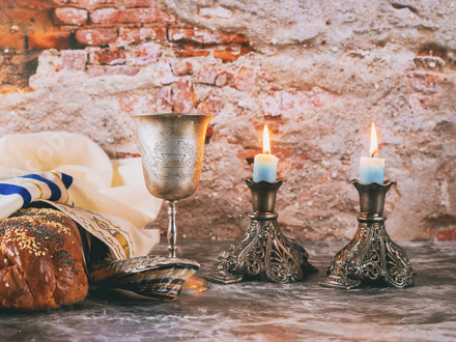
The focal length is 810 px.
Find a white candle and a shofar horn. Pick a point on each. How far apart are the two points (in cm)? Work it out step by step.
White candle: at (372, 163), depth ≈ 72.8 cm
Shofar horn: at (146, 276), depth ≈ 67.9 cm
Difference across the image ≈ 22.1 cm
Depth difference = 72.8 - 67.9 = 4.9 cm
Total distance = sqrt(difference across the image^2 + depth difference^2) = sqrt(22.1^2 + 4.9^2) = 22.6 cm
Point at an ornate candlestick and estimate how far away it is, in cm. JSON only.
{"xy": [262, 245], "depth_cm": 74.4}
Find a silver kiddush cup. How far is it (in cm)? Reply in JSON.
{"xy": [172, 159], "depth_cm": 71.6}
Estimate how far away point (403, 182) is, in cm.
95.5
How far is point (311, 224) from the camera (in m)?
0.97
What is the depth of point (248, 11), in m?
0.95
